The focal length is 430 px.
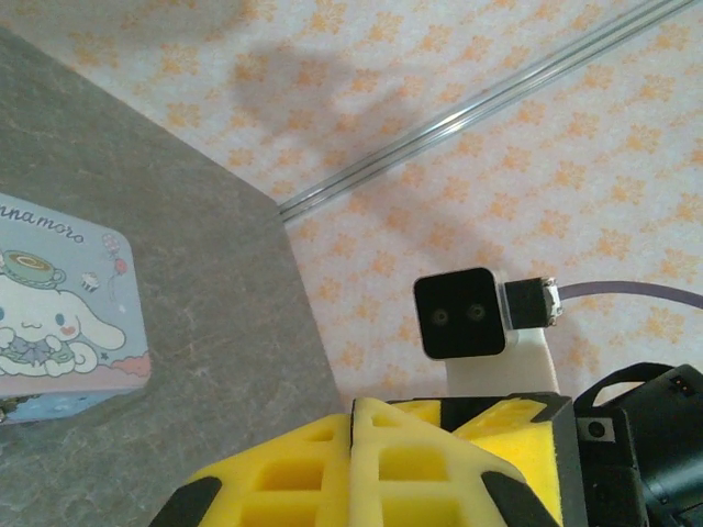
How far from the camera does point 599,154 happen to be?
0.743 metres

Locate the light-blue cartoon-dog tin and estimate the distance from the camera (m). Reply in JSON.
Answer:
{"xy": [54, 318], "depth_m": 0.265}

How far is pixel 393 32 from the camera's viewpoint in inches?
24.72

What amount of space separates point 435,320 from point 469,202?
2.117 feet

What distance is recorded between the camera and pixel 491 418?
5.53 inches

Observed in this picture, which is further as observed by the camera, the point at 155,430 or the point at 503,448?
the point at 155,430

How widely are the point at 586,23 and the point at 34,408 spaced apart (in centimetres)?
92.5

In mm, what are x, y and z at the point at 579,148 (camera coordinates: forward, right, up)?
(757, 412, 205)

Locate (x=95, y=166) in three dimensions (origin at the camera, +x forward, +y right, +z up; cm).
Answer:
(46.8, -27.4, 10.7)

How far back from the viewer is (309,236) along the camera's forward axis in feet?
3.060

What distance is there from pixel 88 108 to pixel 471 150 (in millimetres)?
639

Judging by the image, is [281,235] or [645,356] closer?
[645,356]

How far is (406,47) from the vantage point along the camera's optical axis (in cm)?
66.2

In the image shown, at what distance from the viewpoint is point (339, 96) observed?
707 millimetres

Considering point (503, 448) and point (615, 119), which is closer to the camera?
point (503, 448)

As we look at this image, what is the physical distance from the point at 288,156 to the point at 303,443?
768mm

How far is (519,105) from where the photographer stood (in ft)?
2.670

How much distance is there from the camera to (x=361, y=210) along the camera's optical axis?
0.898 metres
